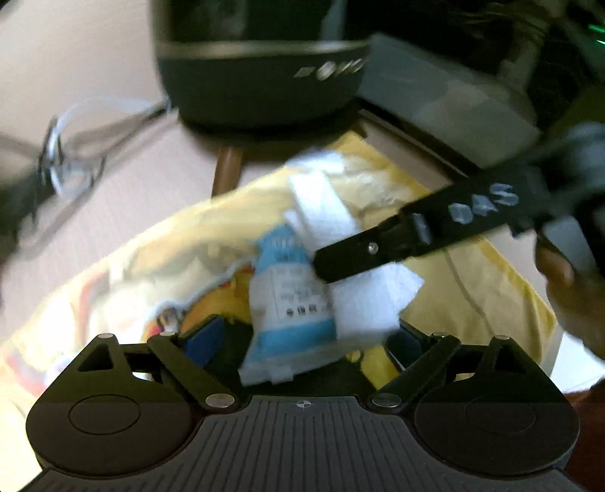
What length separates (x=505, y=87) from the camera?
0.619 feet

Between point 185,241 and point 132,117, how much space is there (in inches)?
8.29

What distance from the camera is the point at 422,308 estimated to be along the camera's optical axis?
0.650ft

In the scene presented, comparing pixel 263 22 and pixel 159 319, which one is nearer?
pixel 263 22

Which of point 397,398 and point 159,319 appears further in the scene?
point 159,319

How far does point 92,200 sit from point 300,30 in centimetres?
27.3

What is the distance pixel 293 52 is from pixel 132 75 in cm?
25.0

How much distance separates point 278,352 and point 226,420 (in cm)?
9.1

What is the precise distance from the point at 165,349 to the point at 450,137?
0.315 m

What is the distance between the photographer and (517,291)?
215mm

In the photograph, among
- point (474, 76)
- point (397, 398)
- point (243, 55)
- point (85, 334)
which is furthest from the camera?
point (474, 76)

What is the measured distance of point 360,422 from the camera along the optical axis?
0.166 ft

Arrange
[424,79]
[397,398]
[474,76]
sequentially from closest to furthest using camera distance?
1. [397,398]
2. [474,76]
3. [424,79]

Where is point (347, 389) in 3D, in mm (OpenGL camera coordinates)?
(27, -90, -162)

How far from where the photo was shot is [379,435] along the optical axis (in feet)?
0.151

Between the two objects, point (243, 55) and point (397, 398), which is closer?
point (397, 398)

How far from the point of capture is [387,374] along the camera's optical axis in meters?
0.169

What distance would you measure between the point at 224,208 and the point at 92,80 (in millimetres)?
246

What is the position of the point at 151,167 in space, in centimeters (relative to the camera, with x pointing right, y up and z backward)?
(-17.8, 9.3, -28.2)

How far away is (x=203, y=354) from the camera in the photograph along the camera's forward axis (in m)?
0.119

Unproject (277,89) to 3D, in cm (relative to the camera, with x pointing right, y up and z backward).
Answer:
(-1.8, 10.3, -16.4)

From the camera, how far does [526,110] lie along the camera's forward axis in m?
0.183

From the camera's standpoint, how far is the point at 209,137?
199 millimetres
